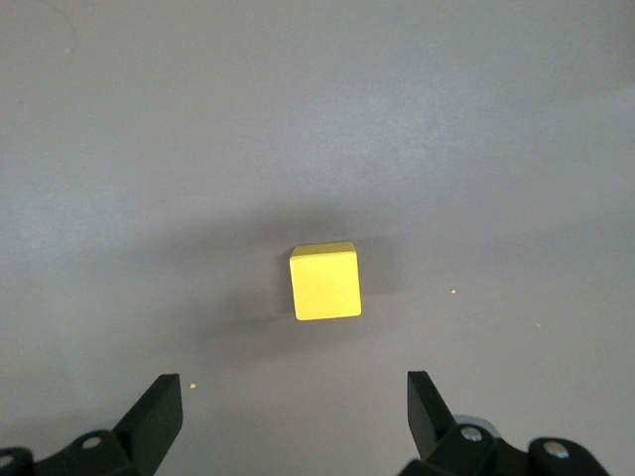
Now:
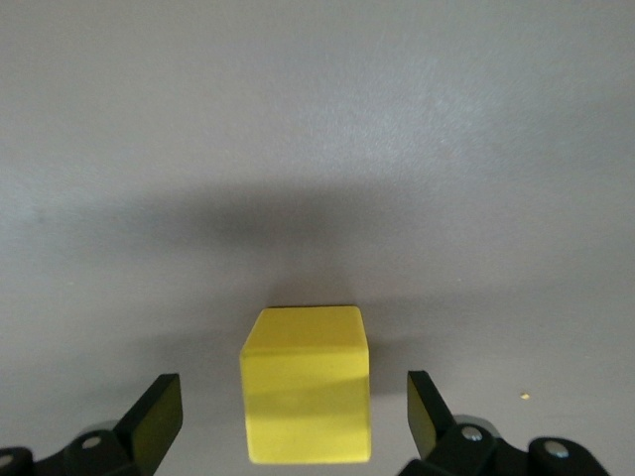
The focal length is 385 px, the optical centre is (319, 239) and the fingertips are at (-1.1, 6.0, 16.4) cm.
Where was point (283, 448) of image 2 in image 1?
[314, 310]
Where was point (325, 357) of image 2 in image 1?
[334, 257]
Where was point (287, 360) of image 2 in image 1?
[314, 260]
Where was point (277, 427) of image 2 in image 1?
[310, 299]
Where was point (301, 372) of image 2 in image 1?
[322, 266]
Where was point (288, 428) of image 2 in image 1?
[316, 298]
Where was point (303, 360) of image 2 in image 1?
[322, 259]
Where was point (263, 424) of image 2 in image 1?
[303, 298]
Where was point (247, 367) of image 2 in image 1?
[294, 265]
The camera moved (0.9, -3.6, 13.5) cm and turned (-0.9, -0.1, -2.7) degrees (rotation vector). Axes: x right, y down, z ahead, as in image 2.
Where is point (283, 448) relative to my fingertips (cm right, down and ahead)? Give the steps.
Same point in image 1: (314, 310)
Lens distortion: small
Without the rotation = (314, 310) rotated by (0.9, 0.1, 2.7) degrees = (311, 303)
Shift in y = 303 - 448 = -145 px
Pixels from centre = 303 - 239 = 64 px
Depth = (focal length * move down - pixels from centre * move ahead) / shift = (385 * (-3.6) - 64 * 13.5) / (-145) = (-1386 - 864) / (-145) = -2250 / (-145) = 15.5 cm
Right of the camera = (x - centre x) * depth / focal length = (283 - 319) * 15.5 / 385 = -1.4 cm
Down from the camera = (y - centre y) * depth / focal length = (448 - 239) * 15.5 / 385 = 8.4 cm
From the fingertips = (right, down, depth) - fingertips = (-1.4, 8.4, 15.5) - (-1.1, 6.0, 16.4) = (-0.3, 2.4, -0.9) cm
Between the fingers? no
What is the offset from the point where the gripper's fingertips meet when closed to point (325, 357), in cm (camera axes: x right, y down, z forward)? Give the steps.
Same point in image 1: (334, 257)
Lens distortion: small
Without the rotation = (334, 257) rotated by (0.9, 0.1, 2.7) degrees = (334, 252)
Shift in y = 252 - 357 = -105 px
Pixels from centre = 252 - 239 = 13 px
Depth = (focal length * move down - pixels from centre * move ahead) / shift = (385 * (-3.6) - 13 * 13.5) / (-105) = (-1386 - 175.5) / (-105) = -1561.5 / (-105) = 14.9 cm
Right of the camera = (x - centre x) * depth / focal length = (325 - 319) * 14.9 / 385 = 0.2 cm
Down from the camera = (y - centre y) * depth / focal length = (357 - 239) * 14.9 / 385 = 4.6 cm
From the fingertips = (right, down, depth) - fingertips = (0.2, 4.6, 14.9) - (-1.1, 6.0, 16.4) = (1.3, -1.4, -1.5) cm
Between the fingers? maybe
